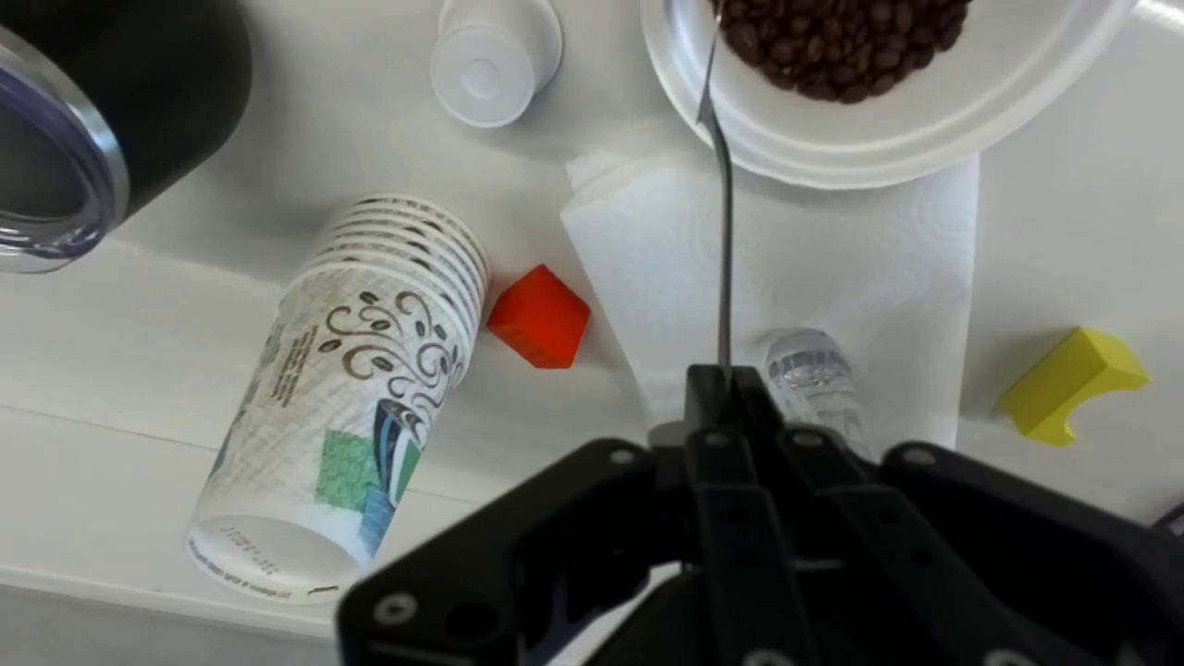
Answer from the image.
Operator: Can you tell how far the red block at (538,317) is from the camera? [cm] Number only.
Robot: 34.6
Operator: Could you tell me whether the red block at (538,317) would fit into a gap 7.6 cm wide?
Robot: Yep.
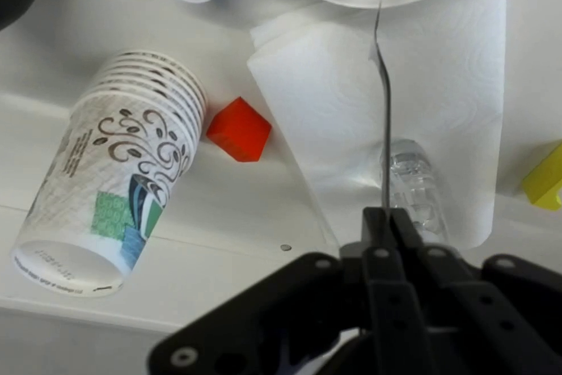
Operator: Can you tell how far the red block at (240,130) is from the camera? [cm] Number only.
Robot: 34.3
